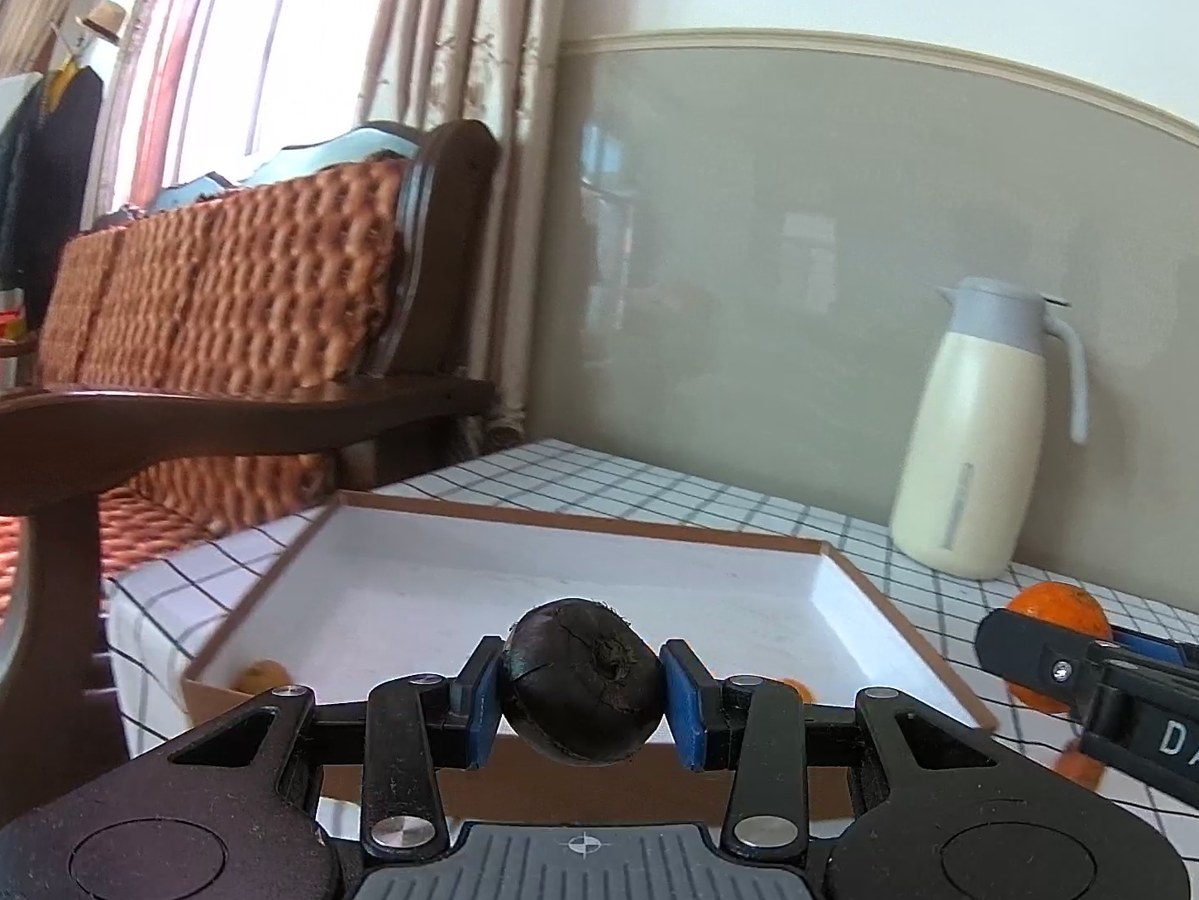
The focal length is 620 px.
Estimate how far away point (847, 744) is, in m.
0.089
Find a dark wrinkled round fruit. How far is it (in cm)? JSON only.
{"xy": [578, 677], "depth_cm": 12.7}
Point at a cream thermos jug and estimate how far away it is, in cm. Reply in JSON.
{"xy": [973, 450], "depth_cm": 46.4}
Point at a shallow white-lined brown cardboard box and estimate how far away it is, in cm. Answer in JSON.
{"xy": [389, 588], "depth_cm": 35.9}
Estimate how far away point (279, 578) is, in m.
0.280
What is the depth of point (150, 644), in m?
0.285
